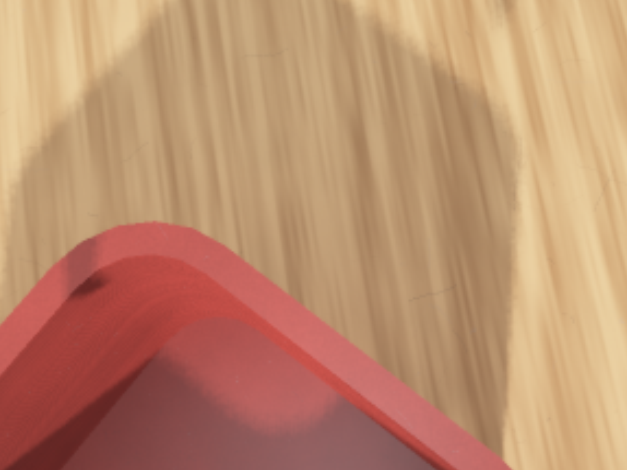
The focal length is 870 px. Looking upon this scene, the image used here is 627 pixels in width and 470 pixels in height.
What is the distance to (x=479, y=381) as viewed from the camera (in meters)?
0.249

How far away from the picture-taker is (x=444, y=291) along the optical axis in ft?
0.840

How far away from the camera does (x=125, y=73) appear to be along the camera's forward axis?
28.1 cm

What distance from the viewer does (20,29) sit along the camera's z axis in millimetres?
288

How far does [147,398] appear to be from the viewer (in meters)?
0.252

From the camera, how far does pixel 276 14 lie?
0.283 metres

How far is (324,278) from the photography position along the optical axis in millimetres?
260

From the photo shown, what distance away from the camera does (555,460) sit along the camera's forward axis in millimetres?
242
